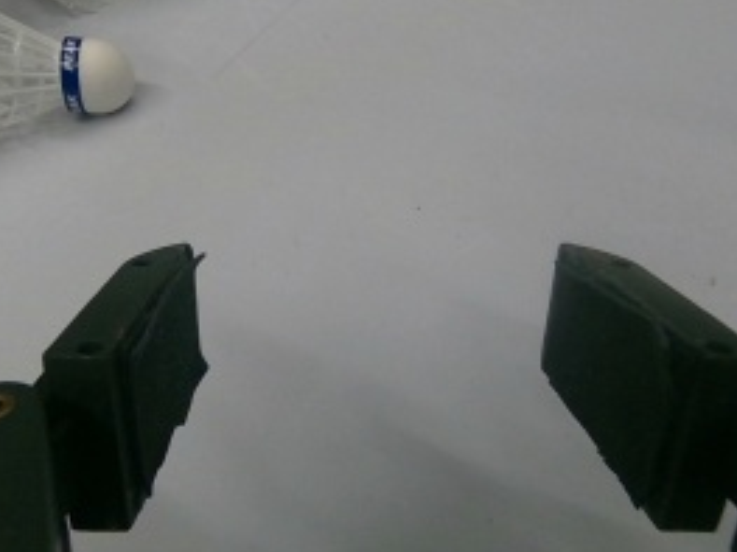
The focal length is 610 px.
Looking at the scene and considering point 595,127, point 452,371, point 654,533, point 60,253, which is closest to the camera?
point 654,533

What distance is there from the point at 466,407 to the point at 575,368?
0.130 feet

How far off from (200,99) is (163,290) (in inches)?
6.00

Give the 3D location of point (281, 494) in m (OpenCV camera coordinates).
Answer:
(-0.018, 0.044, 0.122)

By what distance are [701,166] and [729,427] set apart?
12.6cm

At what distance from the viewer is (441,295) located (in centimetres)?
15.3

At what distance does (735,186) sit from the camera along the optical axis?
173mm

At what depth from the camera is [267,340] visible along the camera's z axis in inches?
5.77

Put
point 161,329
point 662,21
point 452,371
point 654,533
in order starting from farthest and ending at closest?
point 662,21, point 452,371, point 654,533, point 161,329

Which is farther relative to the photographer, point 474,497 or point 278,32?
point 278,32

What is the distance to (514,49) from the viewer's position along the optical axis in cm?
22.4

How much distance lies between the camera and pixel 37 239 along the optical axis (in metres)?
0.175

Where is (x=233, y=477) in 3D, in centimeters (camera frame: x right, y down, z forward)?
(-2.8, 4.2, 12.5)

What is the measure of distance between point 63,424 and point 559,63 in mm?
201

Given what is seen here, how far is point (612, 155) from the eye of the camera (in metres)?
0.183

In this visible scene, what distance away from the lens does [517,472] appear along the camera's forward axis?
0.123 meters

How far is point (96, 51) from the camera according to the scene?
0.655ft

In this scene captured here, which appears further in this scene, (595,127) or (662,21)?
(662,21)

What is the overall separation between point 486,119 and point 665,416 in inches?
5.48

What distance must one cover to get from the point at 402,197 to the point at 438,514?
0.090 meters

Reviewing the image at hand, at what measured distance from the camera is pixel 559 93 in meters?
0.205

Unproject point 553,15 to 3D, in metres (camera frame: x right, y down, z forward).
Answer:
(0.070, -0.100, 0.238)
